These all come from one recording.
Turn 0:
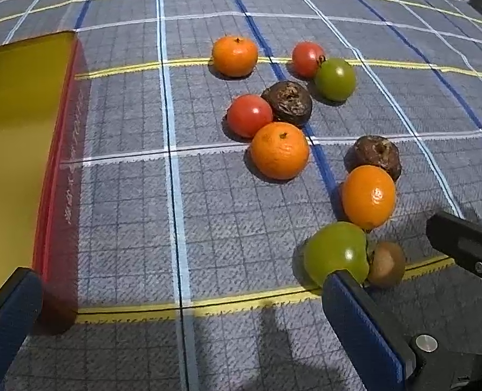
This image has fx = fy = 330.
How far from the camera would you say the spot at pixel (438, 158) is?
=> 243 millimeters.
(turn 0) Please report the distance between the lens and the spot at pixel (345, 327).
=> 93 millimeters.
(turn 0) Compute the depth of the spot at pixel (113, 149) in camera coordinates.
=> 217 millimeters.
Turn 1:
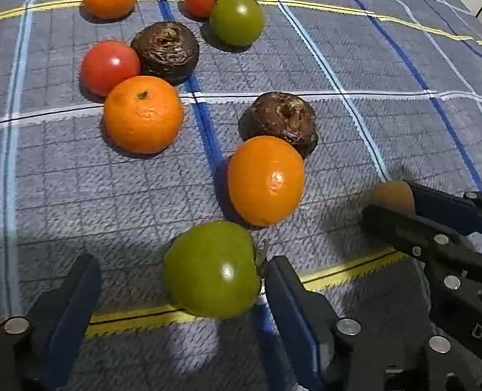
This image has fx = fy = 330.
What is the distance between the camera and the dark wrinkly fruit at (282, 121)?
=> 156 millimeters.
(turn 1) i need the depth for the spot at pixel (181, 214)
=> 144 millimeters.
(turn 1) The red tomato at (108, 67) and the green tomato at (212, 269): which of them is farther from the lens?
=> The red tomato.
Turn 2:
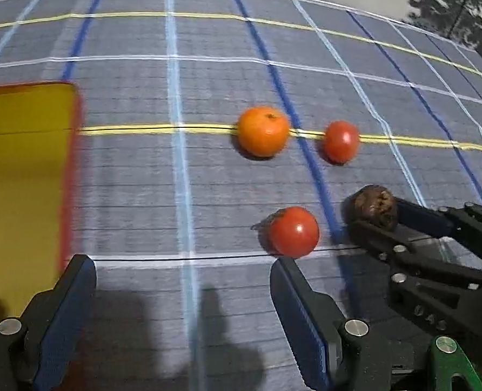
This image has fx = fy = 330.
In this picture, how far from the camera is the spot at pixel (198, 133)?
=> 253 millimeters.
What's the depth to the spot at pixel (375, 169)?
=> 272 millimeters.
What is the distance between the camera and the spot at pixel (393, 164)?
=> 281 millimeters.
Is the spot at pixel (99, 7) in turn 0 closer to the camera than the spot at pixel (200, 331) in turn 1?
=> Nope.
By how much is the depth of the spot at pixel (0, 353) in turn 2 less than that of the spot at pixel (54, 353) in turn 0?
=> 83 millimeters.
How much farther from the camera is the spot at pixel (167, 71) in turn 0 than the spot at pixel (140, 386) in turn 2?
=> 130 millimeters.
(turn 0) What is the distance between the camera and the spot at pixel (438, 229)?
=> 134 millimeters.
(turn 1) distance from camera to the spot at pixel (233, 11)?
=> 177 millimeters.
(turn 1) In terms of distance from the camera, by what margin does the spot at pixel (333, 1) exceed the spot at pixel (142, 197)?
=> 136 millimeters.
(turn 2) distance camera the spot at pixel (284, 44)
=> 368 millimeters.
